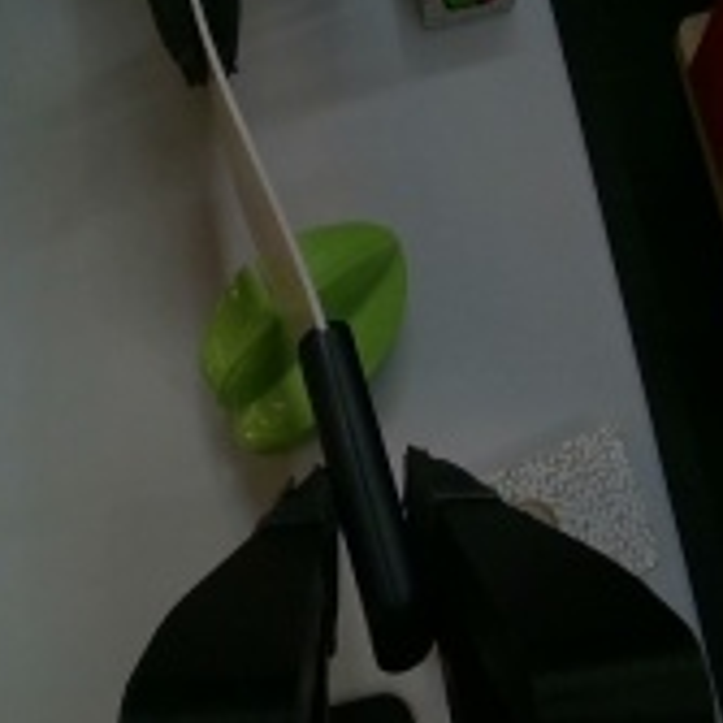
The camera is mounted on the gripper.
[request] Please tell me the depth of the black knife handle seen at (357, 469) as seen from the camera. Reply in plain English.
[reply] By my estimate, the black knife handle seen at (357, 469) is 4.7 in from the camera.
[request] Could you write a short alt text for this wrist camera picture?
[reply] A robot gripper holds a knife with a black handle above a shiny green object on a pale surface.
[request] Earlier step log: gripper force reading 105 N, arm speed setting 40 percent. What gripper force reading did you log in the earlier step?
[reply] 105 N
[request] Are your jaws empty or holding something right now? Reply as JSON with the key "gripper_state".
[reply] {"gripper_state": "holding something"}
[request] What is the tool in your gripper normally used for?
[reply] It is normally used for cutting or slicing food.
